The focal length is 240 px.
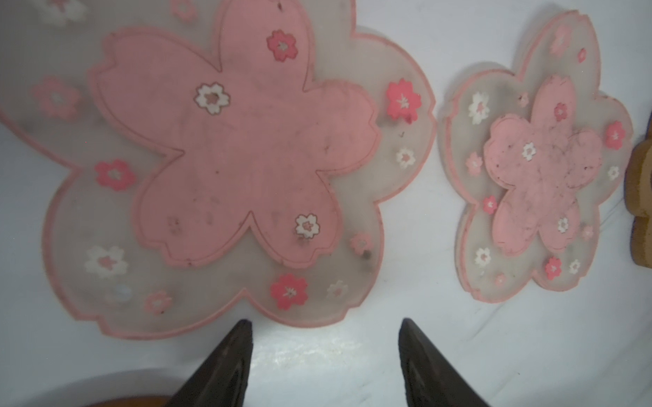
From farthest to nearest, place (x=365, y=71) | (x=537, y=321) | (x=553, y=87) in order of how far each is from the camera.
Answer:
(x=537, y=321) > (x=553, y=87) > (x=365, y=71)

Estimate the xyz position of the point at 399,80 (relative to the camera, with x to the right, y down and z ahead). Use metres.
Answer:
(0.032, -0.051, 0.104)

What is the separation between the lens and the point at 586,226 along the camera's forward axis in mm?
159

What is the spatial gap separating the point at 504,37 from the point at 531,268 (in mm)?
125

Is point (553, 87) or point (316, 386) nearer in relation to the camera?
point (316, 386)

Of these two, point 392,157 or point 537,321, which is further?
point 537,321

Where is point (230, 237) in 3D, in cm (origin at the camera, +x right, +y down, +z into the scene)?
(-3.7, 1.2, 9.1)

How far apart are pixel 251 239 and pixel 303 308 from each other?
1.47 inches

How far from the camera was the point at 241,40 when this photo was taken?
0.274 feet

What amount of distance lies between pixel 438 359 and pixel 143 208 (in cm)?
10.6

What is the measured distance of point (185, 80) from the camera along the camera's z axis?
8.0cm

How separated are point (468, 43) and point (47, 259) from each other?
0.186 metres

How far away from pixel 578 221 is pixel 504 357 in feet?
0.316

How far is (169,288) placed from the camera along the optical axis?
3.41 inches

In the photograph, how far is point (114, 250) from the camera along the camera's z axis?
8.0 centimetres

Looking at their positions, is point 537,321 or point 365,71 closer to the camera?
point 365,71

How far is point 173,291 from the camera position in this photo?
87mm

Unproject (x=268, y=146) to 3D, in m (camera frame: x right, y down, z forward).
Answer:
(-0.022, -0.021, 0.091)

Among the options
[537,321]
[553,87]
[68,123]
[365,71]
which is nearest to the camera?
[68,123]

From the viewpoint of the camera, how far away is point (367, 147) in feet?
0.339

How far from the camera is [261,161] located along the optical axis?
0.091 m

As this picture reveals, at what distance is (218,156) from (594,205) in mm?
232

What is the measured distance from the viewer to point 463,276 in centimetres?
13.0
